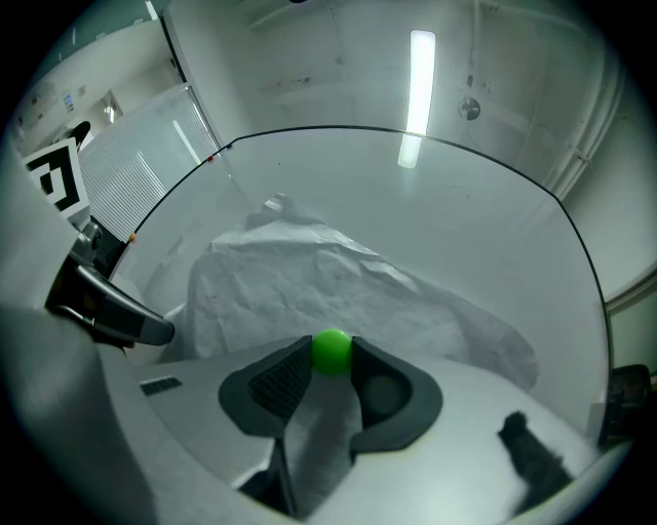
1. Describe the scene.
A dark two-fingered gripper has a bright green ball between its tips, in front of a crumpled, pale sheet on a light surface. Behind it is a white room with a long ceiling light, and a black-and-white square marker is at the left.
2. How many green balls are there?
There is one green ball.
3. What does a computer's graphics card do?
It processes and produces the images shown on the screen.
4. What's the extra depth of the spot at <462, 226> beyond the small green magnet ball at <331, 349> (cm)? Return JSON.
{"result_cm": 4.5}
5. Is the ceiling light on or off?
It's on.
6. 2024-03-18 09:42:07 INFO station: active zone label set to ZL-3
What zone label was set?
ZL-3
